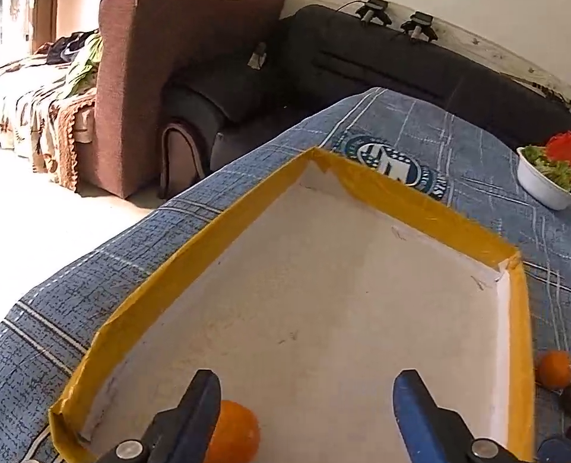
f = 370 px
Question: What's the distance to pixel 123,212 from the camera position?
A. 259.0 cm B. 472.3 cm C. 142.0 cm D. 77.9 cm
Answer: C

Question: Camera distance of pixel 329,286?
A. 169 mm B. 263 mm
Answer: B

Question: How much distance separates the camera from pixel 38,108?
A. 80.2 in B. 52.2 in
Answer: B

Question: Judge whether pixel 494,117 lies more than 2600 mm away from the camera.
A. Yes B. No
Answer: B

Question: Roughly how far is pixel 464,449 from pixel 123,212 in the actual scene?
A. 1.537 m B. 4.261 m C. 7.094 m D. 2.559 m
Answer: A

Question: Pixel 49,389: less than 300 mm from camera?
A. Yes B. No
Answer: A

